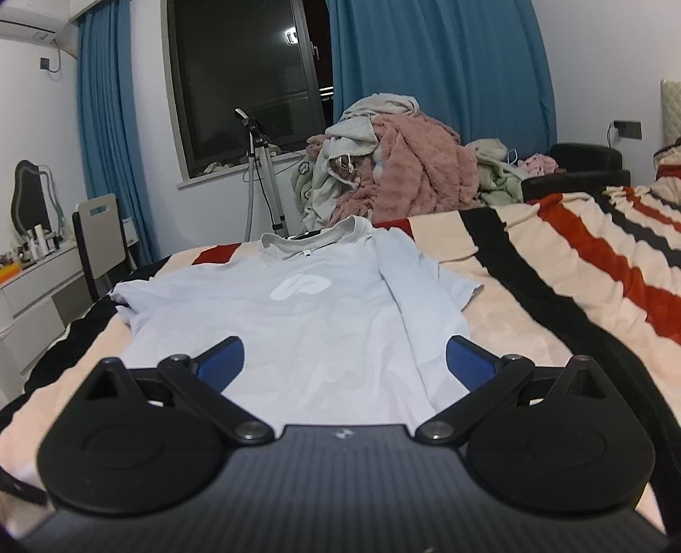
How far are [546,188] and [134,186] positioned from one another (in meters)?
2.289

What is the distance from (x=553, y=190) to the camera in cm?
107.6

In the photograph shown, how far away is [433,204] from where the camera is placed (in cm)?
121.2

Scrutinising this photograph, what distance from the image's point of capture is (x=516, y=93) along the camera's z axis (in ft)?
5.165

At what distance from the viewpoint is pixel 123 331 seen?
1.483ft

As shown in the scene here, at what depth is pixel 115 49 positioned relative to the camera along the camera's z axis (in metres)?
1.316

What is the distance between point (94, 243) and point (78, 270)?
195mm

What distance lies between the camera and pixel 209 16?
4.804ft

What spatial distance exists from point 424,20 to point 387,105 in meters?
0.763

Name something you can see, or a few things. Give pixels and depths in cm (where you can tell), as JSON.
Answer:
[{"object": "striped blanket", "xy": [553, 264], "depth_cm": 47.0}, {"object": "chair", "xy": [100, 238], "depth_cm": 115.8}, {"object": "white dresser", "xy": [34, 289]}, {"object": "tripod", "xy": [264, 179], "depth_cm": 148.4}, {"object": "pale blue long-sleeved shirt", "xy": [307, 323], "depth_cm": 39.7}]

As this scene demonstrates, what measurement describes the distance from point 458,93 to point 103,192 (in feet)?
7.646

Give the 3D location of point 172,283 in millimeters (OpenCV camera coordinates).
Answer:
(-350, 39, 566)

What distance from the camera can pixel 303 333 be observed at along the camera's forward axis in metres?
0.378

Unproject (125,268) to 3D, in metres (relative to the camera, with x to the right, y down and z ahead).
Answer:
(-1.205, 0.020, 1.419)

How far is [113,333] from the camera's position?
443 mm

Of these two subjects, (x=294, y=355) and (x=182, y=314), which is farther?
(x=182, y=314)

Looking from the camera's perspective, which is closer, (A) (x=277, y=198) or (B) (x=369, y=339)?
(B) (x=369, y=339)

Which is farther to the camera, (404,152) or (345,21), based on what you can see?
(345,21)
